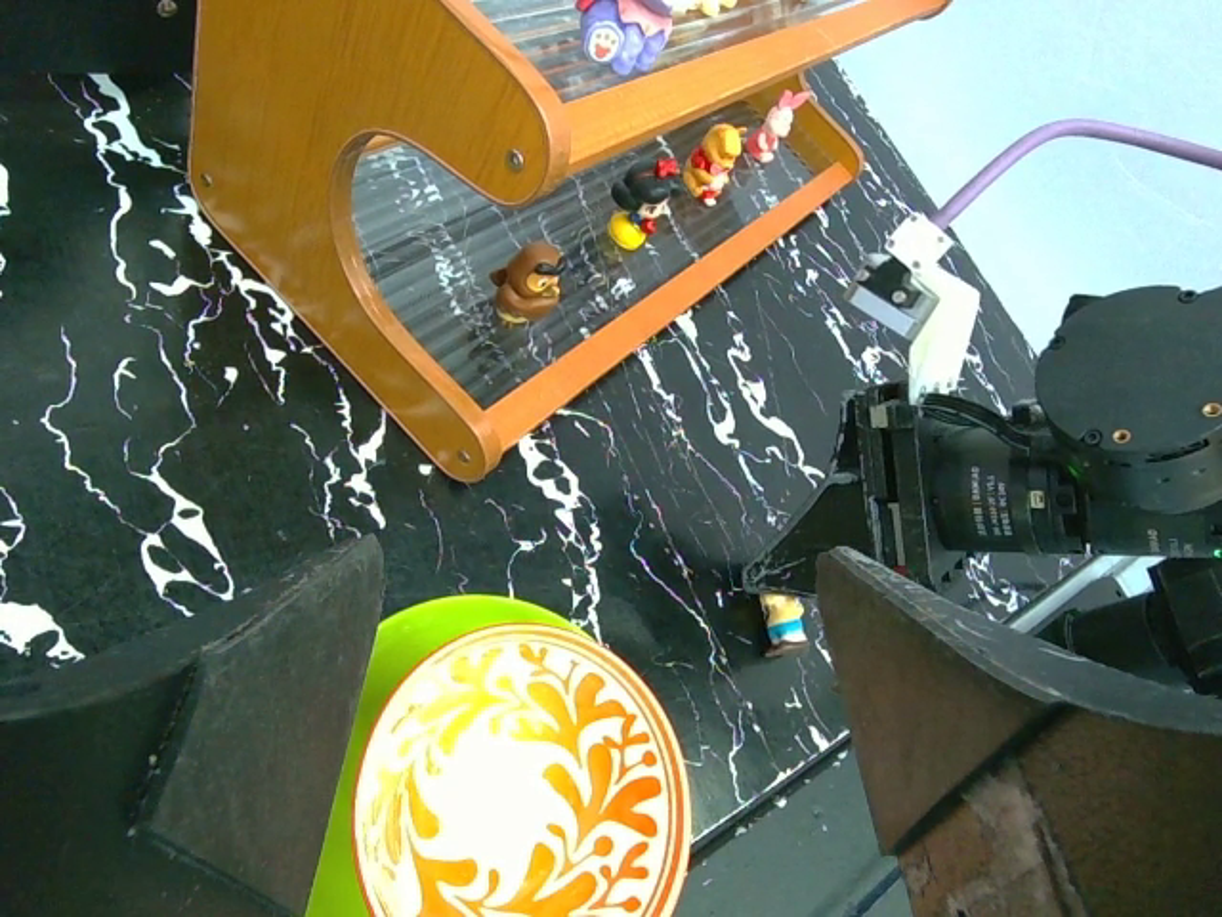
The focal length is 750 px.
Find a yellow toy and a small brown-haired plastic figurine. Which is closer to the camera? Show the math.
Yellow toy: pixel (707, 172), depth ≈ 49.3 cm
Small brown-haired plastic figurine: pixel (527, 281), depth ≈ 34.5 cm
Comparison: 34.5 < 49.3
Closer: small brown-haired plastic figurine
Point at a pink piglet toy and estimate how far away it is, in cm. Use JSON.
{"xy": [766, 142], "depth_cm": 56.1}
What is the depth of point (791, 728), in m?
0.371
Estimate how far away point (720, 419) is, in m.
0.449
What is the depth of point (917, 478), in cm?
30.4
